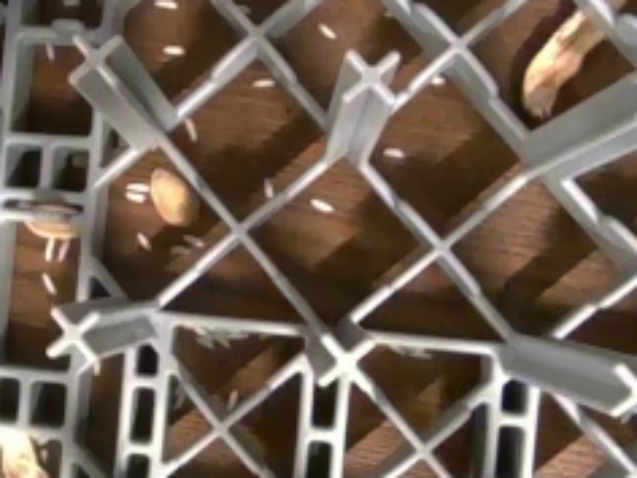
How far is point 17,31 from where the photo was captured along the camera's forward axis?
0.798ft

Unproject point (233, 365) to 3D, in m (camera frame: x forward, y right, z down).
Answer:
(0.251, -0.025, 0.036)

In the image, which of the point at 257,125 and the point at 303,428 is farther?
the point at 257,125

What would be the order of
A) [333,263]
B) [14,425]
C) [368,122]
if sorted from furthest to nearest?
[333,263] → [14,425] → [368,122]

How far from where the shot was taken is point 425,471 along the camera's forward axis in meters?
0.249

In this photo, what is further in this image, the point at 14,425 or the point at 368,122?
the point at 14,425

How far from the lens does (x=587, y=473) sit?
0.253 meters

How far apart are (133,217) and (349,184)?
0.209ft

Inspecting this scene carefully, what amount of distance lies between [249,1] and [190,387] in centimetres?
11.5

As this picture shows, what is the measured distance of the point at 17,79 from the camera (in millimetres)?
246

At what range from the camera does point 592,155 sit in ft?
0.696

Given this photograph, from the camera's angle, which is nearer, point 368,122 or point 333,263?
point 368,122

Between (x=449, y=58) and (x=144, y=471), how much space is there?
14.0 cm

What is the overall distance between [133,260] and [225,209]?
3.1 cm

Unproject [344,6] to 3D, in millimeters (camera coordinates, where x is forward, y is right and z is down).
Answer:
(260, 6, -67)

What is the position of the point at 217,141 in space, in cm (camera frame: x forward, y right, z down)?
(25.9, -3.1, -2.9)

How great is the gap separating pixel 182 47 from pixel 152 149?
0.107ft

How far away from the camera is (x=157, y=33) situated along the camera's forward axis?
26.1 centimetres

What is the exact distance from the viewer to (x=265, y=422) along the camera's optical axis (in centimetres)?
24.9

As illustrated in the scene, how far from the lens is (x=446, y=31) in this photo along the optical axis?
0.786 feet

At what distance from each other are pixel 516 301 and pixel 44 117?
0.482 ft

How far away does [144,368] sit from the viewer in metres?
0.244

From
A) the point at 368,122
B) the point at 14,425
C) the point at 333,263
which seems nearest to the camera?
the point at 368,122
